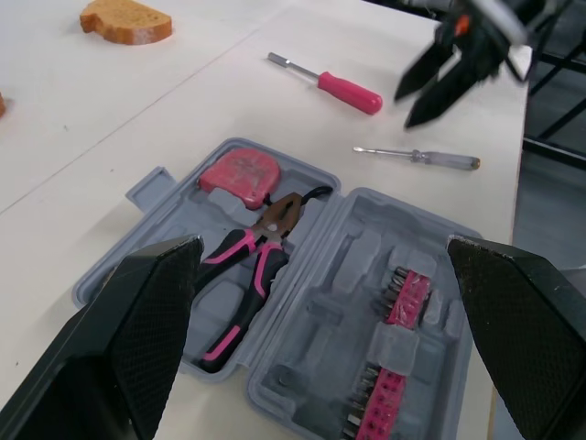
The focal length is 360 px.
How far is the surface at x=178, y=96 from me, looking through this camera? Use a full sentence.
The camera is separated from the surface at x=178, y=96 by 41 cm.
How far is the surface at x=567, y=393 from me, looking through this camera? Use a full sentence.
The camera is separated from the surface at x=567, y=393 by 6 cm.
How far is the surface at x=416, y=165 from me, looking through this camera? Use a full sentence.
The camera is separated from the surface at x=416, y=165 by 38 cm.
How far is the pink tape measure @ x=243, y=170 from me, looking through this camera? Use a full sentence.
The camera is separated from the pink tape measure @ x=243, y=170 by 32 cm.
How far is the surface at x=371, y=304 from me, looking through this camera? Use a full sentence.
The camera is separated from the surface at x=371, y=304 by 26 cm.
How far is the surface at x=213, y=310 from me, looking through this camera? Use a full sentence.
The camera is separated from the surface at x=213, y=310 by 24 cm.
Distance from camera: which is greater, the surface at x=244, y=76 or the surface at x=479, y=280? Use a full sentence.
Of the surface at x=244, y=76 and the surface at x=479, y=280, the camera is farther from the surface at x=244, y=76.
